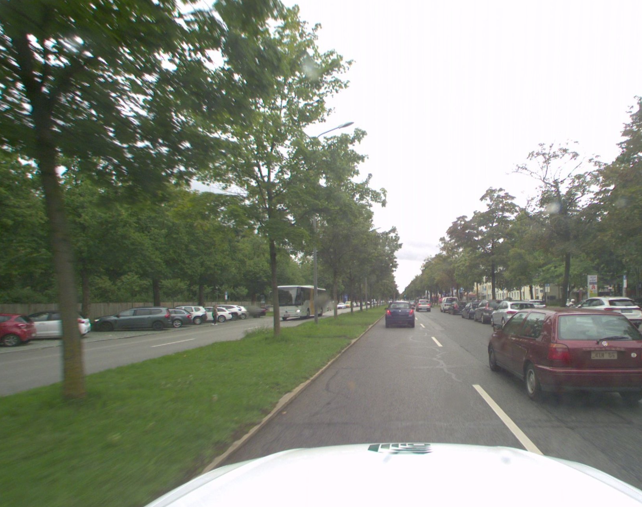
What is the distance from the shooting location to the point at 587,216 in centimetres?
1528

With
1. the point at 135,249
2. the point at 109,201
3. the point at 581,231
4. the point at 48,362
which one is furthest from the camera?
the point at 135,249

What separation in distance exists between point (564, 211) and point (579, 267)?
33.5 m

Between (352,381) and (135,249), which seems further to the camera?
(135,249)

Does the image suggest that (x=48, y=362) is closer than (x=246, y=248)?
Yes

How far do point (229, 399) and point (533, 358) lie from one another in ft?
14.1

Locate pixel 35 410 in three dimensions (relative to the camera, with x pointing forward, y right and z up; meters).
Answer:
(5.14, -3.34, -1.89)

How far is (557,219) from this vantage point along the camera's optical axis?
1602cm

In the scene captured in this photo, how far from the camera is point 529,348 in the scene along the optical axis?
17.2 feet

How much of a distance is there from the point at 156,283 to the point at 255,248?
1627 cm

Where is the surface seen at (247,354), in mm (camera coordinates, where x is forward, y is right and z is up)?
(10118, -1805, -2579)

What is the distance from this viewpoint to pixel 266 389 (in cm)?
597

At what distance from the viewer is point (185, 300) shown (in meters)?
63.9

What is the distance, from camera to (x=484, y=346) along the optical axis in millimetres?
11307

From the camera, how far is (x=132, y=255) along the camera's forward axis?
99.7 ft

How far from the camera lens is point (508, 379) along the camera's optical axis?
255 inches

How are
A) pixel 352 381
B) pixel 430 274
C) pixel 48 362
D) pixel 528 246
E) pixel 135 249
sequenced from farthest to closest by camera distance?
pixel 430 274 → pixel 135 249 → pixel 528 246 → pixel 48 362 → pixel 352 381

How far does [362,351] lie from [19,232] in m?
19.7

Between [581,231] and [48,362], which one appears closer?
[48,362]

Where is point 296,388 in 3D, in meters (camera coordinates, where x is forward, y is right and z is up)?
(6.40, -0.37, -2.26)

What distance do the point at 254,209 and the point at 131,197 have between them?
576 centimetres

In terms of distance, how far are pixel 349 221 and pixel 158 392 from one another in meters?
8.65

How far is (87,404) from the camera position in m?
5.25
